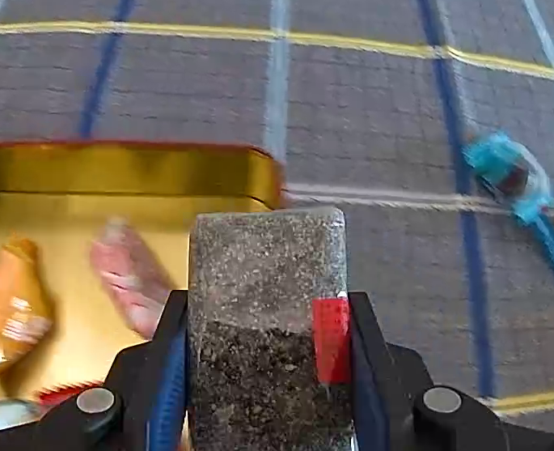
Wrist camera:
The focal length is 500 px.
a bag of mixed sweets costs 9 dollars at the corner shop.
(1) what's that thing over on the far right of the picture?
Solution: a teal and clear wrapped item
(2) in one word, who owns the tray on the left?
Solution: unknown
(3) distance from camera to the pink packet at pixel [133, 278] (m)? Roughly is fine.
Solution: 0.19
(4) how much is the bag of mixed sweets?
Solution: 9 dollars
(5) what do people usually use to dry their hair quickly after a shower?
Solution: a hair dryer
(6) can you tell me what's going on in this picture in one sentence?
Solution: a gripper is holding a speckled grey and black block-shaped item with a red patch, above a checked cloth with a yellowish tray of small wrapped things on the left.
